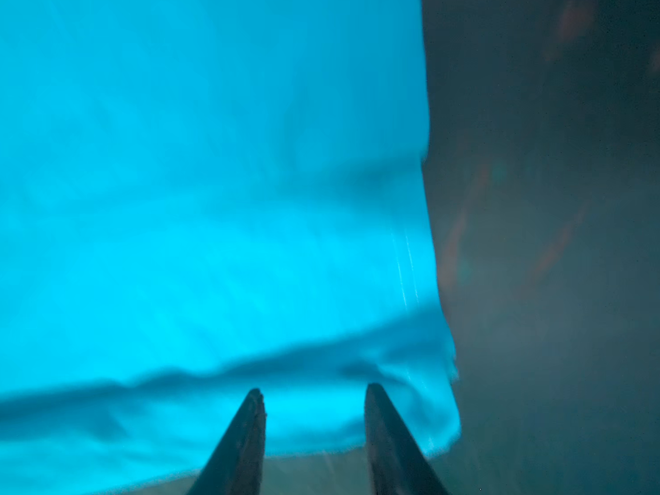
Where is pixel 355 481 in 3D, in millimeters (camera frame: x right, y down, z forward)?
(14, 133, 188)

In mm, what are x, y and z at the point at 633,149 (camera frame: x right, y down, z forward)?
(134, -41, 141)

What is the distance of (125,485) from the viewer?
0.565 feet

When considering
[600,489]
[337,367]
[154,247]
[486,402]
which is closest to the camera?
[154,247]

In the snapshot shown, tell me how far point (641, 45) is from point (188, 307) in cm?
21.9

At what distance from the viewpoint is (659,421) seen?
0.19 metres

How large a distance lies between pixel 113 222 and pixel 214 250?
4.3 centimetres

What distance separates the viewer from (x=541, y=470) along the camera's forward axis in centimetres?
19.9

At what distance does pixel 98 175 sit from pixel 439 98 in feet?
0.47

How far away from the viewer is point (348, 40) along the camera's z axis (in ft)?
0.37

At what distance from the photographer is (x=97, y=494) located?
175 millimetres

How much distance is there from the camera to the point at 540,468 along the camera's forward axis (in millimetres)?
198

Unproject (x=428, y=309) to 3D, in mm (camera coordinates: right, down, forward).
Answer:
(49, 28, 154)

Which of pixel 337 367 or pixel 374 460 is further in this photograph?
pixel 337 367

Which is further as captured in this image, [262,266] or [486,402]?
[486,402]

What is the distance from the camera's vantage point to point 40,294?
129mm

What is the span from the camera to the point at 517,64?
0.12 m

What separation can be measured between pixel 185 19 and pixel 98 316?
12.7 centimetres

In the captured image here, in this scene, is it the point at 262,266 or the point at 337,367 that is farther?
the point at 337,367

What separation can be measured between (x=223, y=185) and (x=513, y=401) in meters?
0.19

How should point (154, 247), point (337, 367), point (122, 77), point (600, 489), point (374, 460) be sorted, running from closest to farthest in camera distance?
point (374, 460) → point (122, 77) → point (154, 247) → point (337, 367) → point (600, 489)

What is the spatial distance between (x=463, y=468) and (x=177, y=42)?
255mm

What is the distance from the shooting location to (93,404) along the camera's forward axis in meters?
0.15
